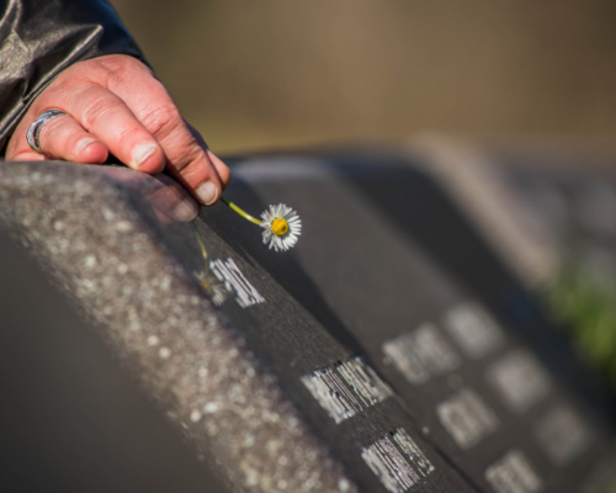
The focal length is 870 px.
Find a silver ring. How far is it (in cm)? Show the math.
Position in the image: (38, 126)
Edges: (30, 146), (52, 110)
Size in pixels = √((52 - 30)² + (146 - 110)²) = 42 px
Physical size ≈ 1.9 cm
Depth = focal length × physical size / size in pixels = 870 × 1.9 / 42 = 39.4 cm
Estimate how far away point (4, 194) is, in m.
0.333
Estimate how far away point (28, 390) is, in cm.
37.5
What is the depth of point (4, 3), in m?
0.430
